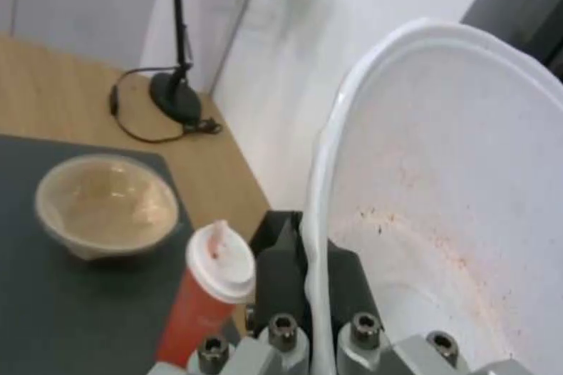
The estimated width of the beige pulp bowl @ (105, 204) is 21.3 cm.
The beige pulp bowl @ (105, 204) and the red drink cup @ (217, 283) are 29.3 cm apart.
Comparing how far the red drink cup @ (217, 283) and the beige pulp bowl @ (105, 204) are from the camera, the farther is the beige pulp bowl.
